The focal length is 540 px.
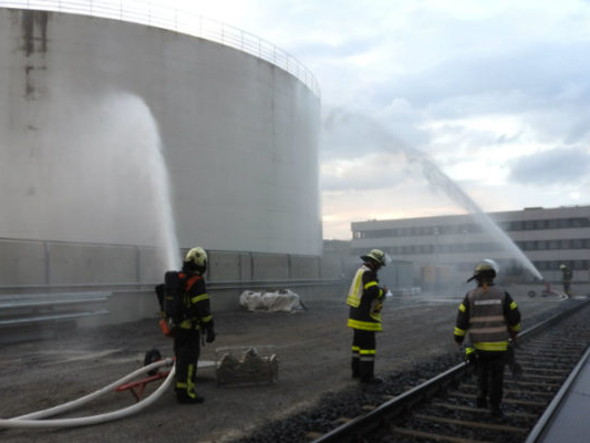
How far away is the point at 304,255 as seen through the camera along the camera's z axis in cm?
2704

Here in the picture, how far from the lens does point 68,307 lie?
13756 millimetres

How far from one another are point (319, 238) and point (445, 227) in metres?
45.8

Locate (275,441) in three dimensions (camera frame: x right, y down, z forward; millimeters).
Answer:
(-189, 2063, 5028)

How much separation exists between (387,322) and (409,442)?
38.6 feet

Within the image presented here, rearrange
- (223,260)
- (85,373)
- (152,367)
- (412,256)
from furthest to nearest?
(412,256) > (223,260) > (85,373) > (152,367)

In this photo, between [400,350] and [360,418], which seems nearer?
[360,418]

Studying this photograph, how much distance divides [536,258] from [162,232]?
63.3 meters

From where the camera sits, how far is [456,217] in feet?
226

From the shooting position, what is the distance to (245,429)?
5.45m

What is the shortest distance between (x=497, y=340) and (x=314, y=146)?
79.2 feet

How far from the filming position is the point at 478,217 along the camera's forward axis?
2466 centimetres

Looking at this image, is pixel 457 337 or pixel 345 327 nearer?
pixel 457 337

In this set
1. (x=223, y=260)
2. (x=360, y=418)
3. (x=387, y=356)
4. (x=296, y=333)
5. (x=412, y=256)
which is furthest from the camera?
(x=412, y=256)

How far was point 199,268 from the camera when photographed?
21.3 feet

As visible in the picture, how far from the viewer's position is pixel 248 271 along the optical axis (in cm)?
2091

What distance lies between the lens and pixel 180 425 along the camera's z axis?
5545mm

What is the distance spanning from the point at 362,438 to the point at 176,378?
2459mm

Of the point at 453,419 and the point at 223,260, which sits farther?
the point at 223,260

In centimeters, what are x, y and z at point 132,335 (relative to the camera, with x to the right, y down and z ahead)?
(-411, 286, 1338)

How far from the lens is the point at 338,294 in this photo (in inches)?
1136

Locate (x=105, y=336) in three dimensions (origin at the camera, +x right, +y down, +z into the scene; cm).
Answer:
(-471, 285, 1317)

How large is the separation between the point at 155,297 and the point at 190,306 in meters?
11.0
